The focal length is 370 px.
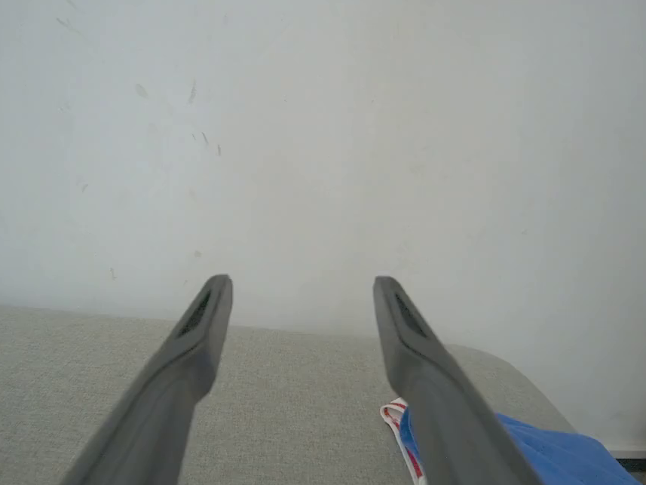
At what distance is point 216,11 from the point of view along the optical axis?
417 mm

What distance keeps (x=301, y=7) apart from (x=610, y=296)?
62.8cm

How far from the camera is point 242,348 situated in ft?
1.338

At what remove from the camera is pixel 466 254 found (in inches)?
22.09

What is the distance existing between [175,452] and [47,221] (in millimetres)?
567

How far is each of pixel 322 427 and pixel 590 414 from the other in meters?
0.663

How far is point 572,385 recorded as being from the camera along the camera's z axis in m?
0.678

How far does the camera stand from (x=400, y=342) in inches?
3.28

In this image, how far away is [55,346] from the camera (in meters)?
0.354

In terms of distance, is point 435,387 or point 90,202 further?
point 90,202

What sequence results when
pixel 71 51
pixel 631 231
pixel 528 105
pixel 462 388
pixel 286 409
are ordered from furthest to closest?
pixel 631 231
pixel 528 105
pixel 71 51
pixel 286 409
pixel 462 388

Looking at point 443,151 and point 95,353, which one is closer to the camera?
point 95,353

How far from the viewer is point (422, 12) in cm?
43.3

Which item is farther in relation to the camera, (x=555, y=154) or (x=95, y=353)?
(x=555, y=154)

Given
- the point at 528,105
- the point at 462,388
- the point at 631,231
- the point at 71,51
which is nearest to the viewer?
the point at 462,388

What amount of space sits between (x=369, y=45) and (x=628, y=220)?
45.4 cm

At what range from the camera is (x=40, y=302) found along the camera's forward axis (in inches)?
21.57

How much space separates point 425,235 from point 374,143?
0.155 meters

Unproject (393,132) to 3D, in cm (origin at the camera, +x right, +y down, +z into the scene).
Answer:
(9.0, -14.3, 48.5)

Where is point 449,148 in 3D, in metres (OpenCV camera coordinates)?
(0.166, -0.124, 0.498)

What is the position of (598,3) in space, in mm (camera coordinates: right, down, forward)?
(330, -286, 442)

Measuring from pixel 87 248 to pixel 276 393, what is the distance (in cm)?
37.0

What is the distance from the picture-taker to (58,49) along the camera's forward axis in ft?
1.371
